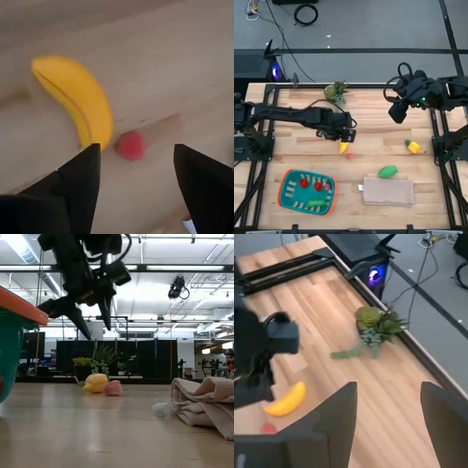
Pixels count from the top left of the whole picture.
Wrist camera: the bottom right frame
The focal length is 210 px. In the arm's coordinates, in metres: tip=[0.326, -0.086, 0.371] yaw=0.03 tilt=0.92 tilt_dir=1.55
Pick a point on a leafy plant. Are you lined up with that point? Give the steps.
Leafy plant: pixel (375, 322)
Where the gripper would land, going straight down: (364, 459)
Error right in the picture: about 0.018 m
Error up in the picture: about 0.300 m
Picture right, in the arm's axes = (cos(yaw), sin(yaw)) = (cos(0.03), sin(0.03)) = (1.000, 0.030)
Picture up, in the arm's axes = (-sin(yaw), cos(yaw)) = (-0.030, 1.000)
Move = error right * picture right + error up * picture up = 0.018 * (1.000, 0.030) + 0.300 * (-0.030, 1.000) = (0.009, 0.301) m
Goal = tip + move = (0.326, -0.086) + (0.009, 0.301) = (0.335, 0.215) m
Distance to move = sqrt(0.009^2 + 0.301^2) = 0.301 m
Lined up (within 0.02 m)? 0.301 >= 0.02, so no
